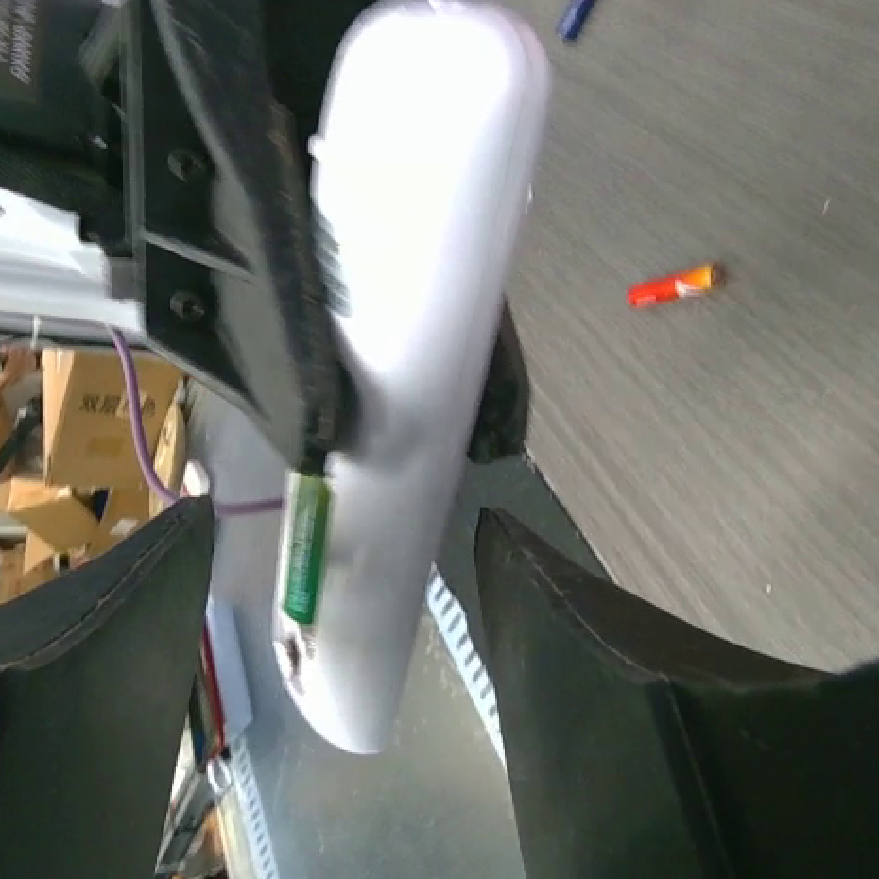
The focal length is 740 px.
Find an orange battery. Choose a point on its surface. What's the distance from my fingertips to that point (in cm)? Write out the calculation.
Where the fingertips would meet: pixel (342, 514), depth ≈ 14.9 cm
Orange battery: pixel (690, 282), depth ≈ 30.6 cm
Forward = object depth − fingertip depth = 30.6 − 14.9 = 15.7 cm
Right of the fingertips ≈ 14.2 cm
Down from the fingertips ≈ -7.7 cm
Straight-line distance = √(forward² + right² + down²) = √(15.7² + 14.2² + (-7.7)²) = 22.5 cm
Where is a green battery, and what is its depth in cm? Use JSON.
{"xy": [309, 499], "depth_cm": 13.5}
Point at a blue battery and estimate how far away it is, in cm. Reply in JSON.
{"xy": [569, 23], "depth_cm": 38.1}
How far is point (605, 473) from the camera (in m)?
0.35
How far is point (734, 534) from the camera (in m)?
0.29
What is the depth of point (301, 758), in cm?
61.2
